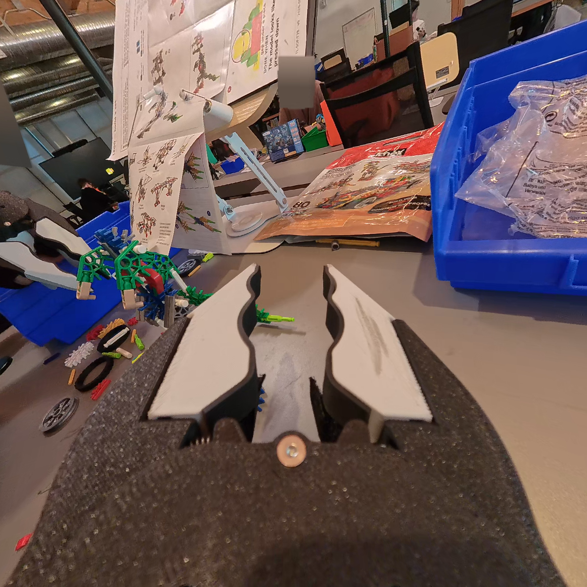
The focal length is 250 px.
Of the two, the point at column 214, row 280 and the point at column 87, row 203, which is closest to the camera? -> the point at column 214, row 280
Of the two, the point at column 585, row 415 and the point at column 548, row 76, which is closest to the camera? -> the point at column 585, row 415
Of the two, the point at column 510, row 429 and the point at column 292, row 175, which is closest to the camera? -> the point at column 510, row 429
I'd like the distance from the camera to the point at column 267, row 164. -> 216.2 cm
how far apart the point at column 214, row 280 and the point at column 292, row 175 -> 36.7 cm
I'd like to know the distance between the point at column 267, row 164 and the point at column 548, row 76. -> 216.4 cm
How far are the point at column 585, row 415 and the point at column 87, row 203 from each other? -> 518.6 cm
